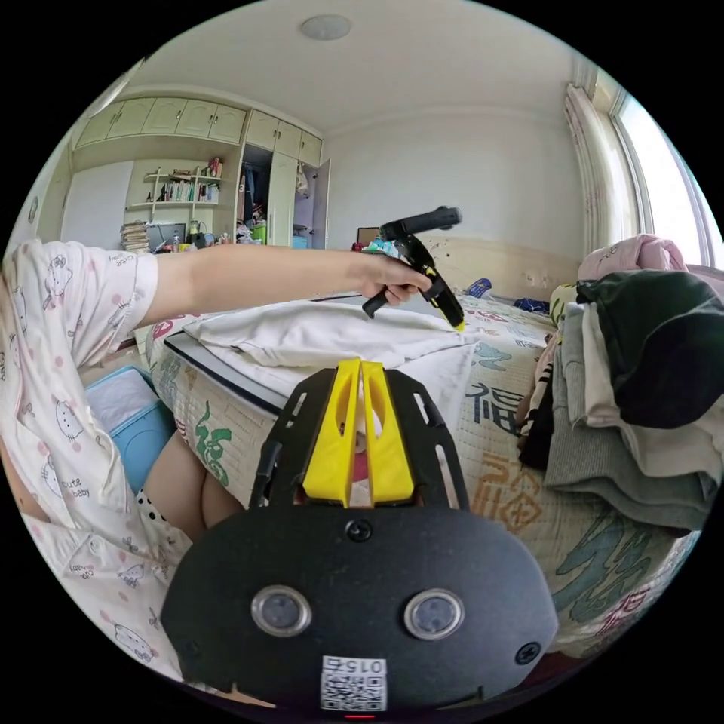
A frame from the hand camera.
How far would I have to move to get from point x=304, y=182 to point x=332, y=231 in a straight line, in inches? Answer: 40.6 inches
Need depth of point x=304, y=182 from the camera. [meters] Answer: 2.544 meters
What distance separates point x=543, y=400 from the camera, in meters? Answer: 0.179 meters
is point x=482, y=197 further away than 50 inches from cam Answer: yes
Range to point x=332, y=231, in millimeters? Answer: 2836 millimeters
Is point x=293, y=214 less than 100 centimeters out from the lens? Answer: no
